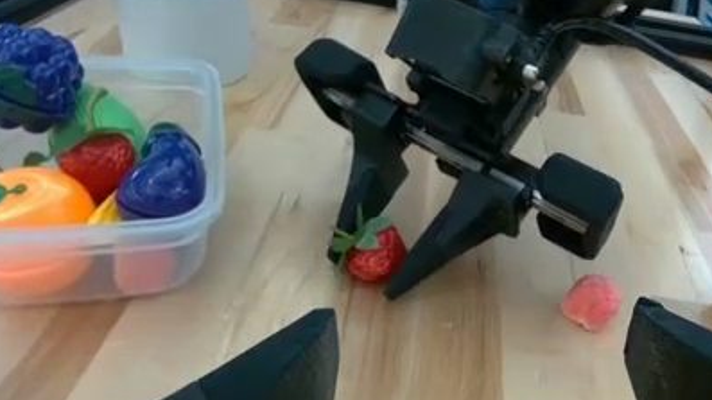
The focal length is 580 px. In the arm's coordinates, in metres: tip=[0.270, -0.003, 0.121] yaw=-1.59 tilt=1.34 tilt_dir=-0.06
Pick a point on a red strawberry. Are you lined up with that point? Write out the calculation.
Red strawberry: at (99, 160)
Where the gripper would land if lowered vertically: below the picture
Gap right in the picture: about -0.151 m
Gap up in the picture: about 0.157 m
Picture right, in the arm's axes = (cos(yaw), sin(yaw)) = (cos(-1.59), sin(-1.59)) = (-0.019, -1.000)
Picture up, in the arm's axes = (-sin(yaw), cos(yaw)) = (1.000, -0.019)
Move = gap right * picture right + gap up * picture up = -0.151 * (-0.019, -1.000) + 0.157 * (1.000, -0.019) = (0.160, 0.148) m
Target = tip + move = (0.270, -0.003) + (0.160, 0.148) = (0.430, 0.145) m
Distance to move = sqrt(0.160^2 + 0.148^2) = 0.218 m
Lined up (within 0.02 m)? 0.218 >= 0.02, so no
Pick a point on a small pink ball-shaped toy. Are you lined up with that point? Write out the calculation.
Small pink ball-shaped toy: at (592, 298)
Where the gripper would land if lowered vertically: below the picture
Gap right in the picture: about 0.091 m
Gap up in the picture: about 0.146 m
Picture right, in the arm's axes = (cos(yaw), sin(yaw)) = (cos(-1.59), sin(-1.59)) = (-0.019, -1.000)
Picture up, in the arm's axes = (-sin(yaw), cos(yaw)) = (1.000, -0.019)
Move = gap right * picture right + gap up * picture up = 0.091 * (-0.019, -1.000) + 0.146 * (1.000, -0.019) = (0.144, -0.094) m
Target = tip + move = (0.270, -0.003) + (0.144, -0.094) = (0.414, -0.097) m
Distance to move = sqrt(0.144^2 + (-0.094)^2) = 0.172 m
Lined up (within 0.02 m)? 0.172 >= 0.02, so no
